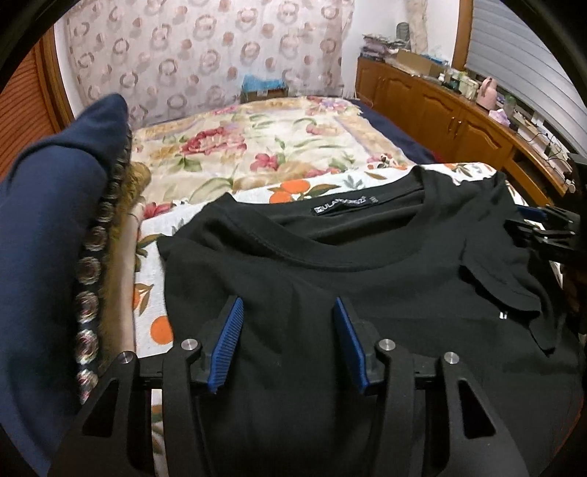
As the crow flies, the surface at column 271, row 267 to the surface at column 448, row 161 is 1.449 m.
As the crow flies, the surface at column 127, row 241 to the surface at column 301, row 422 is 0.163 m.
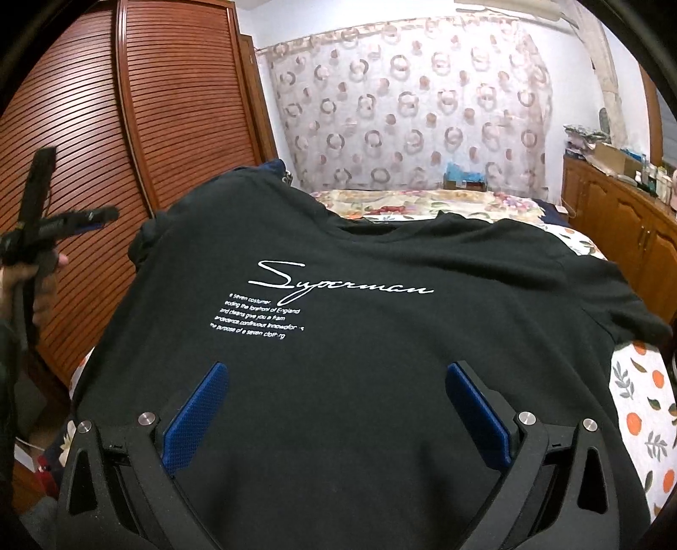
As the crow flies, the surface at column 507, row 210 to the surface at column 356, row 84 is 1.476 m.
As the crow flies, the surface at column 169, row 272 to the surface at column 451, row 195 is 1.242 m.
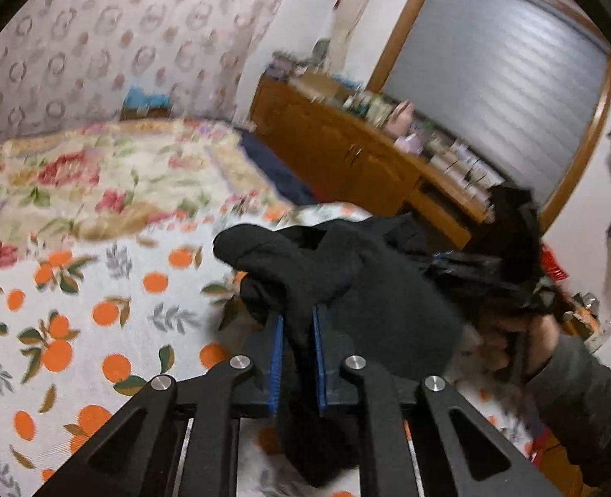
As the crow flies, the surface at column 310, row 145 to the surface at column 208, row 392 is 1.596 m.
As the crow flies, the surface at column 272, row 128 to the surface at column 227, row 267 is 1.759 m.
